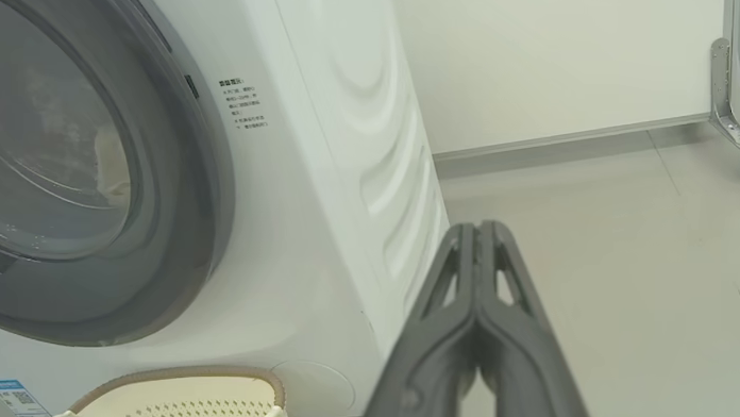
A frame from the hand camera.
Input: Distance of pixel (628, 166) from the lens?
Output: 105.8 cm
Input: Distance of pixel (129, 373) from the lens?
Output: 74.0 cm
Input: Distance of pixel (532, 210) from the lens?
Output: 103.2 cm
Input: Distance of pixel (262, 319) from the lens?
Output: 63.2 cm
Input: Distance of pixel (189, 335) from the lens?
Output: 67.6 cm
Input: Distance of pixel (418, 63) from the lens?
Output: 107.8 cm
Input: Depth reading at pixel (436, 98)?
Output: 111.0 cm
Input: Straight-line distance, pixel (628, 166) to pixel (436, 98)?
Output: 44.5 cm
